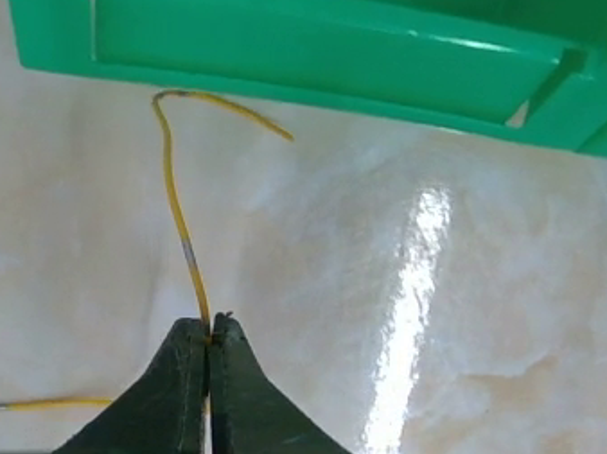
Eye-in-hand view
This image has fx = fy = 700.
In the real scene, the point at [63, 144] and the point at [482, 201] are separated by 10.9 cm, point to point.
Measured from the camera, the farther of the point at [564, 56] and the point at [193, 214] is the point at [193, 214].
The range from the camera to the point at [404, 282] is 19.1 cm.
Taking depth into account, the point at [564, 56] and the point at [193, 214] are 9.0 cm apart.
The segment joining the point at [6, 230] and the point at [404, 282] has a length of 10.4 cm.
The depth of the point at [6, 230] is 16.8 cm.
